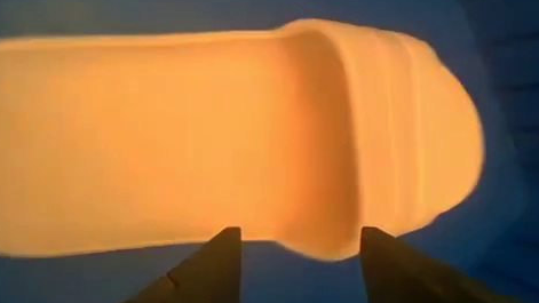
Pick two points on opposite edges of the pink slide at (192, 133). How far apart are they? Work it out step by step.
Actual size ~ 9.5 cm
Endpoints: (192, 33), (192, 241)
Size in the image = 241 - 33 = 208 px
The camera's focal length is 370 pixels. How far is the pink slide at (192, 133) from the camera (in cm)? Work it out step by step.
Depth = focal length * actual size / size in the image = 370 * 9.5 / 208 = 16.9 cm
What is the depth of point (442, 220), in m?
0.244
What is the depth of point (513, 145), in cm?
24.7
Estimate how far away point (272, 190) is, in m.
0.177
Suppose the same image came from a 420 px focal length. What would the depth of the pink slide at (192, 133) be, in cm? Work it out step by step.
Depth = focal length * actual size / size in the image = 420 * 9.5 / 208 = 19.2 cm
